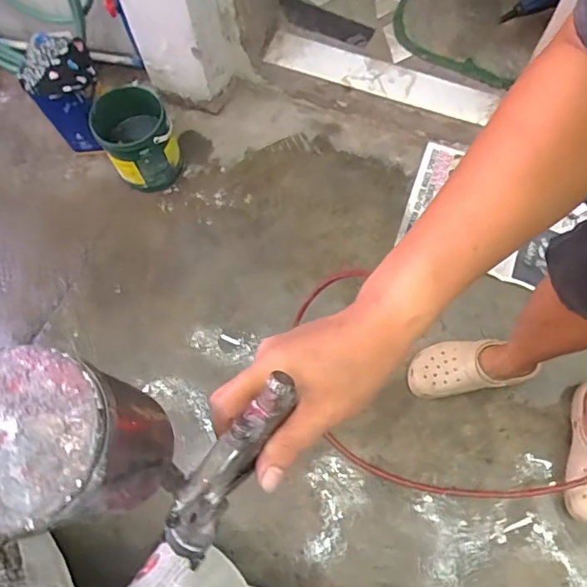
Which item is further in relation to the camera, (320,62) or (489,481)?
(320,62)

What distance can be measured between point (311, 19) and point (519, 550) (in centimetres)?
134.4

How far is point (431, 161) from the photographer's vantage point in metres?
1.28

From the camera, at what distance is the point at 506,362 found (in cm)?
101.9

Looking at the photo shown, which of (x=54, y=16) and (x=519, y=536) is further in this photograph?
(x=54, y=16)

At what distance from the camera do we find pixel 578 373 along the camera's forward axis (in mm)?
1158

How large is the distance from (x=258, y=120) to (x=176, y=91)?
0.750 feet

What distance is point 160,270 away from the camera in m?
1.21

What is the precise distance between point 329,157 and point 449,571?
1.00 metres

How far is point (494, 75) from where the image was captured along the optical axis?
3.966ft

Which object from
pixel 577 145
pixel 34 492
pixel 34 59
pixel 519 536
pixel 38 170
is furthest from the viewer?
pixel 38 170

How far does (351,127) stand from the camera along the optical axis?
1317mm

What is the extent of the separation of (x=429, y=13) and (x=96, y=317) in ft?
3.68

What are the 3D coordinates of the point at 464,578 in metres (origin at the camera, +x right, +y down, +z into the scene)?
(0.342, 0.570, 0.988)

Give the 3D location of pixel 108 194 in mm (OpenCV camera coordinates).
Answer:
(-479, -257, 1277)

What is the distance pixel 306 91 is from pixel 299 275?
50.8 centimetres

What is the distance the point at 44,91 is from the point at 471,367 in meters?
1.12

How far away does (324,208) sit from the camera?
124.7 cm

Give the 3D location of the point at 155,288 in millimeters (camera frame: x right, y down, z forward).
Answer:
(-336, -13, 1197)

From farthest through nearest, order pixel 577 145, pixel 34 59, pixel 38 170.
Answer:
pixel 38 170 → pixel 34 59 → pixel 577 145

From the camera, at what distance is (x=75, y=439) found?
0.20m

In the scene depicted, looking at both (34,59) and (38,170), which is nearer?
(34,59)

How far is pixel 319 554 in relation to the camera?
0.99 metres
